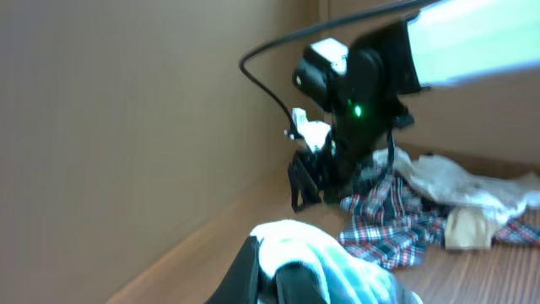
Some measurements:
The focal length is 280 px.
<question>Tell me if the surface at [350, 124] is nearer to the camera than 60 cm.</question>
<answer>Yes</answer>
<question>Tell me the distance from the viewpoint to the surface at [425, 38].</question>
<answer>19.0 cm</answer>
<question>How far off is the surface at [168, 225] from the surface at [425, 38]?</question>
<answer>59.3 cm</answer>
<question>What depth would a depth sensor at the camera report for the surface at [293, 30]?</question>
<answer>73.8 cm</answer>
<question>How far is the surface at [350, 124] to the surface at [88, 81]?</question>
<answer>41.1 cm</answer>
